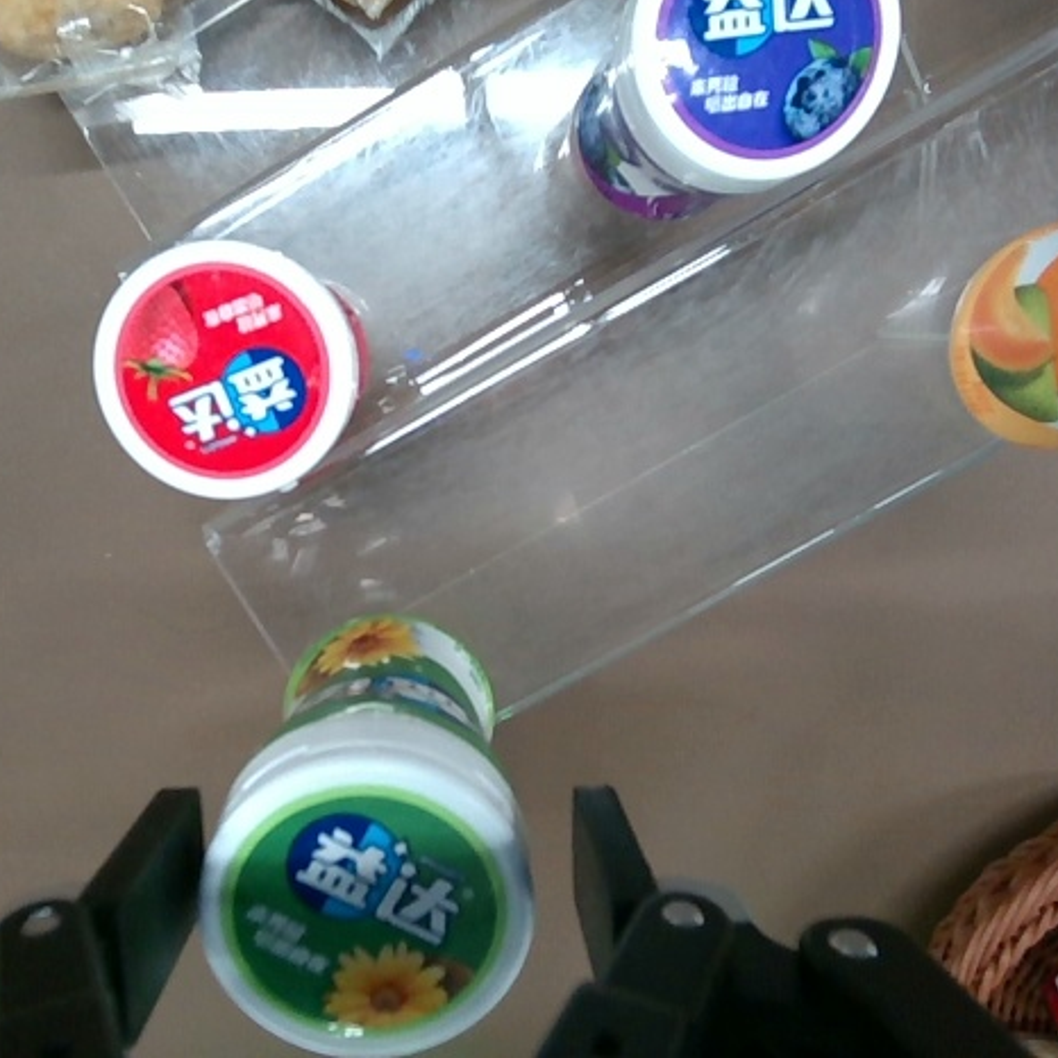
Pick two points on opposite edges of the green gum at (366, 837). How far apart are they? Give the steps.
Physical span ≈ 5.0 cm
Edges: (212, 837), (525, 837)
Span in the image = 525 − 212 = 313 px
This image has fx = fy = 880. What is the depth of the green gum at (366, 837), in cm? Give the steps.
Depth = focal length × physical span ÷ span in the image = 880 × 5.0 ÷ 313 = 14.1 cm
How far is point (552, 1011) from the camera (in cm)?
40.5
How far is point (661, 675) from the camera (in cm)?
37.7
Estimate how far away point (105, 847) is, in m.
0.389
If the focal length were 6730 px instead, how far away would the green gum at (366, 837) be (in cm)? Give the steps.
Depth = focal length × physical span ÷ span in the image = 6730 × 5.0 ÷ 313 = 107.5 cm
